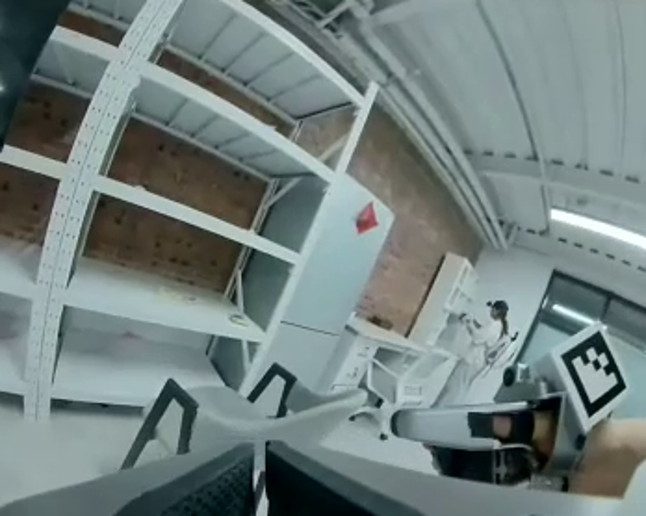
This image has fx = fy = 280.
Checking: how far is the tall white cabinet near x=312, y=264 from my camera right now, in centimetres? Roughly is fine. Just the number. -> 142
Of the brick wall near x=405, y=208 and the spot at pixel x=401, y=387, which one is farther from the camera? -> brick wall near x=405, y=208
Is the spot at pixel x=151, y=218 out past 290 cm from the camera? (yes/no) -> no
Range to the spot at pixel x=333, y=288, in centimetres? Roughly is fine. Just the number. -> 155
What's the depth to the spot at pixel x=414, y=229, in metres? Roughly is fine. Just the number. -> 3.06
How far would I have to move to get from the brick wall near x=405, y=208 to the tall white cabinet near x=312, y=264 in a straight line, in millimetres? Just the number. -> 1773
